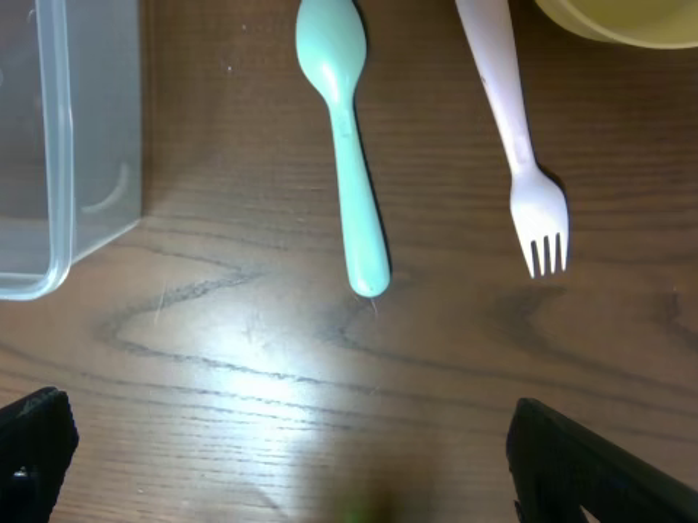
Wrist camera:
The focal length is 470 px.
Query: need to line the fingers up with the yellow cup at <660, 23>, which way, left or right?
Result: Right
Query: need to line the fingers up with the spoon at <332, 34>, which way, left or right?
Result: Right
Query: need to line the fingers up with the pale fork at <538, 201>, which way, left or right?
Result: Right
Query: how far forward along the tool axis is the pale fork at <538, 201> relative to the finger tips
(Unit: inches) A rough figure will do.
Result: Roughly 6 inches
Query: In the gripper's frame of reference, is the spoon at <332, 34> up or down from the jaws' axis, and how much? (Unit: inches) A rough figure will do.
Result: Up: 3 inches
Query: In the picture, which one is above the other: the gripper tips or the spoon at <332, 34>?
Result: The spoon at <332, 34>
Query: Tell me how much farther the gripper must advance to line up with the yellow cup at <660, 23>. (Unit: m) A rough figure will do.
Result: Roughly 0.16 meters
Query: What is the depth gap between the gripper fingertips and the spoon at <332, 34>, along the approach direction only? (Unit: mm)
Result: Roughly 181 millimeters
